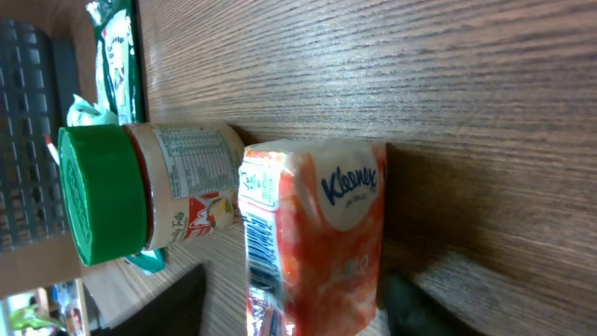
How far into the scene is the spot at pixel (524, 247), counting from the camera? around 0.088 metres
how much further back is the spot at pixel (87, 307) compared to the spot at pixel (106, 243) around 1.515 metres
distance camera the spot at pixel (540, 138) around 0.082 metres
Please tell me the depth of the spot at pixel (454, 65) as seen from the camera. around 0.095 metres
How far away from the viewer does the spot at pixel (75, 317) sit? around 1.697 metres
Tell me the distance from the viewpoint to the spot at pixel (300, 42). around 0.139 metres
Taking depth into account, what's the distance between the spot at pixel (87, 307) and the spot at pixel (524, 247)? around 2.103 metres
